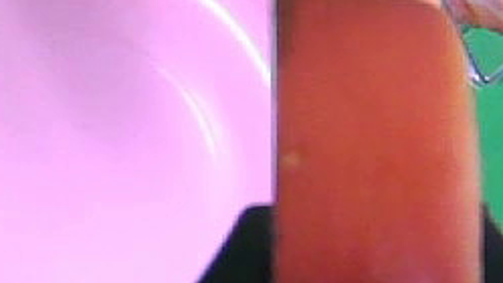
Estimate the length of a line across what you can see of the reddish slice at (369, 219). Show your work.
Actual span: about 1.8 cm
Edges: (275, 219), (477, 219)
Span in the image = 477 - 275 = 202 px
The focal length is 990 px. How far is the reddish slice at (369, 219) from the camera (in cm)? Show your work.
Distance = focal length * actual span / span in the image = 990 * 1.8 / 202 = 8.8 cm
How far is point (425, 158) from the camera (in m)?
0.08
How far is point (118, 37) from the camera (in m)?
0.33
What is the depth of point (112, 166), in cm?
32.7
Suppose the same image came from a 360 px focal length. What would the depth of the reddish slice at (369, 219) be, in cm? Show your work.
Distance = focal length * actual span / span in the image = 360 * 1.8 / 202 = 3.2 cm
